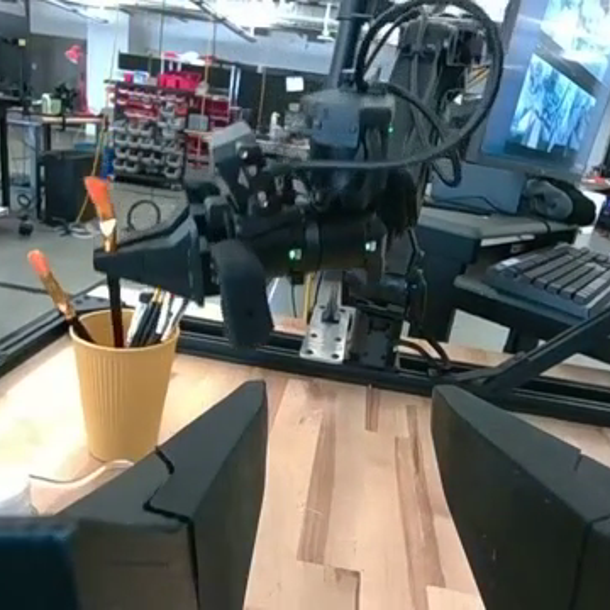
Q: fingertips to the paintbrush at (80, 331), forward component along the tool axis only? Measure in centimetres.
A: 28.2 centimetres
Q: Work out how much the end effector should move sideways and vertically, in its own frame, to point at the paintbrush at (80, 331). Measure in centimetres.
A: left: 17.6 centimetres, down: 9.9 centimetres
